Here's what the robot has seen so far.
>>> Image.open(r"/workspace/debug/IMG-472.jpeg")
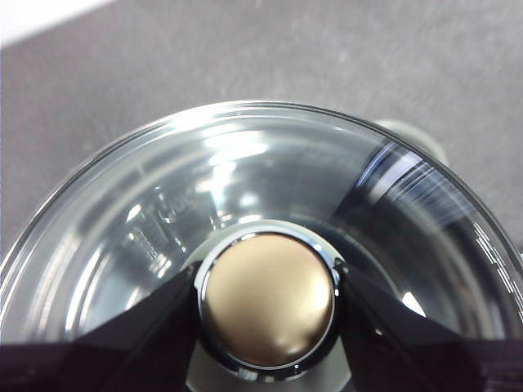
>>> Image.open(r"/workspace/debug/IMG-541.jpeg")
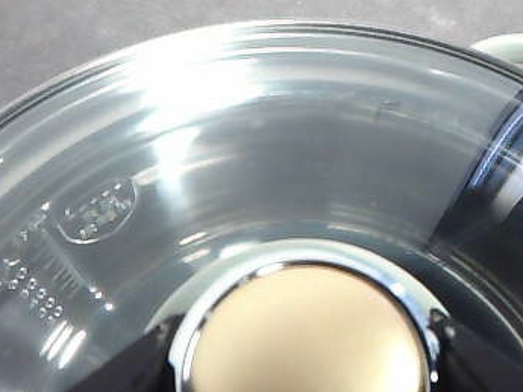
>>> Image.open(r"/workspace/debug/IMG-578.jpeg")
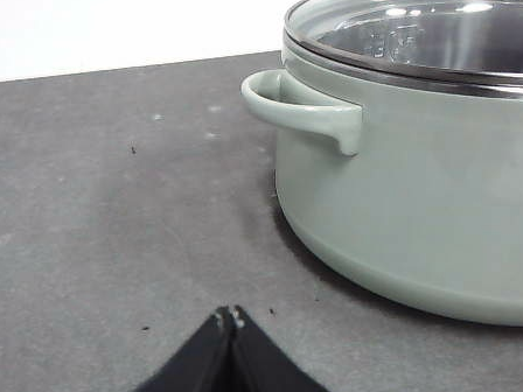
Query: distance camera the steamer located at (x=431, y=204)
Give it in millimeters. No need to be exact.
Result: 246mm.
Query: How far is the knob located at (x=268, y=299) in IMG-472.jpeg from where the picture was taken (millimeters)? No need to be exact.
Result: 102mm.
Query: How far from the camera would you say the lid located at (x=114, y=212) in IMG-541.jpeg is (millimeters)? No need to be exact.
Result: 174mm.
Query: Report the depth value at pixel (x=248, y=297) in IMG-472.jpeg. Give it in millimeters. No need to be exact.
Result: 102mm.
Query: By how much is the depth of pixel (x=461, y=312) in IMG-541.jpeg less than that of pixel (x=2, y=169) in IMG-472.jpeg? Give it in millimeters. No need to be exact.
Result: 207mm.
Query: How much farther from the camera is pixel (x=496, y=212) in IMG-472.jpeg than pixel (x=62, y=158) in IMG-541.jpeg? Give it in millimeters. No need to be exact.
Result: 193mm.
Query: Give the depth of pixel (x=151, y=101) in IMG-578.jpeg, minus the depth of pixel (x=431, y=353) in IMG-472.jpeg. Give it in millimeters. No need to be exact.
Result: 547mm.
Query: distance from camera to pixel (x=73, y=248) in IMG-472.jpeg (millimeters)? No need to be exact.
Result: 155mm.
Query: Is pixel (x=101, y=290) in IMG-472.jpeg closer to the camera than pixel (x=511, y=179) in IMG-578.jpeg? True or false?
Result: True.
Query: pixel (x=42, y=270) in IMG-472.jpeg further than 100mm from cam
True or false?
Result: True.
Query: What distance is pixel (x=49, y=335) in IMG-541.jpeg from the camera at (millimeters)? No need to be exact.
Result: 172mm.
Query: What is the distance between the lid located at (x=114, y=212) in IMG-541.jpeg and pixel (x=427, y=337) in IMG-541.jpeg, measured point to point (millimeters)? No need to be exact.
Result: 91mm.
